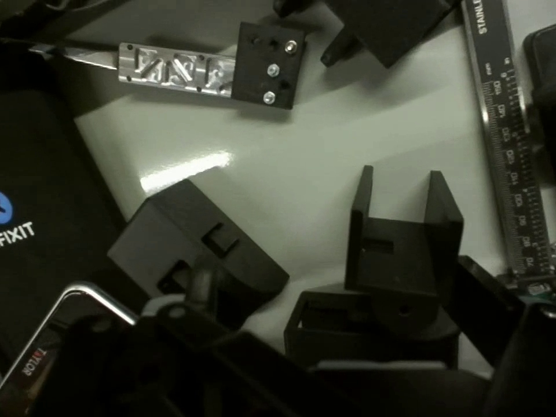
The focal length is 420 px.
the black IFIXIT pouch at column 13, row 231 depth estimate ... 25cm.
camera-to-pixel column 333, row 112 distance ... 21cm.
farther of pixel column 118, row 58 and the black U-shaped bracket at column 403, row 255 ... Pixel column 118, row 58.
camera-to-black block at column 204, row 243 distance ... 21cm.
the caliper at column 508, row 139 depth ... 19cm.
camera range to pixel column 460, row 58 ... 19cm.
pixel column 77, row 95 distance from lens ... 25cm.
